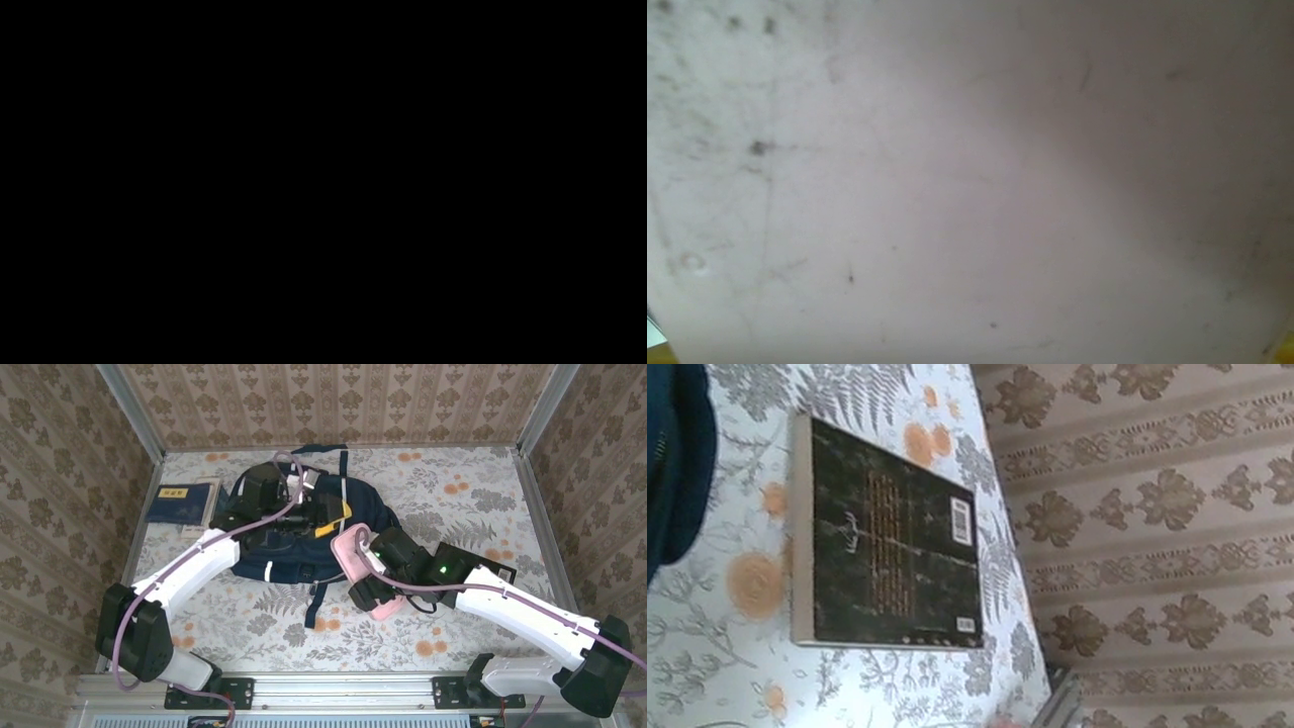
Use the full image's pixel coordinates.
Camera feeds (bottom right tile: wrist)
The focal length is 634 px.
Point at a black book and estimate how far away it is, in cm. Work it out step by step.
Pixel: (887, 539)
Edges: (884, 451), (884, 647)
Size in the image = 647 − 451 = 196 px
Actual size ≈ 14.5 cm
Depth = focal length × actual size / size in the image = 634 × 14.5 / 196 = 46.9 cm
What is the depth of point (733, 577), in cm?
35.2
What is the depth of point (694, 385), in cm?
26.0
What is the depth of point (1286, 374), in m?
0.601
